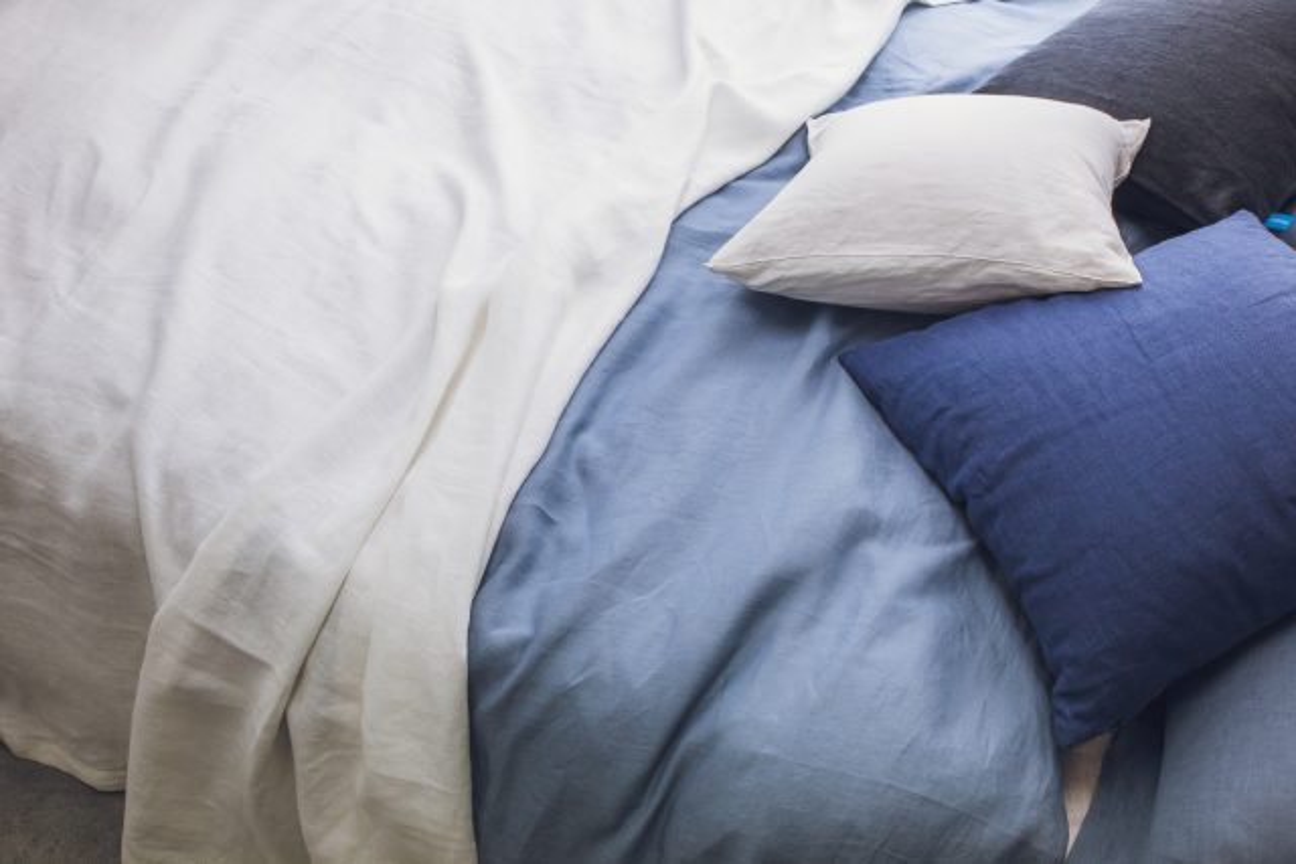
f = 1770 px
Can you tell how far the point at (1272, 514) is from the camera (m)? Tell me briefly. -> The point at (1272, 514) has a depth from the camera of 1.53 m.
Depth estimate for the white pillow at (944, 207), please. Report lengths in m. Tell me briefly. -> The white pillow at (944, 207) appears at a camera distance of 1.78 m.
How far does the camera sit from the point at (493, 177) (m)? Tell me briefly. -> The camera is separated from the point at (493, 177) by 1.99 m.
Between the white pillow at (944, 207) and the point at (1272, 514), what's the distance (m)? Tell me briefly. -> The Euclidean distance from the white pillow at (944, 207) to the point at (1272, 514) measures 0.46 m.
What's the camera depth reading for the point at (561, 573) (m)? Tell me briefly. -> The z-distance from the camera to the point at (561, 573) is 1.63 m.
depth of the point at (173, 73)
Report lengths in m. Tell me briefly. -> The camera is separated from the point at (173, 73) by 2.11 m.
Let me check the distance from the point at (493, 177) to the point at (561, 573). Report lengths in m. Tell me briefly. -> The distance separating the point at (493, 177) and the point at (561, 573) is roughly 0.56 m.
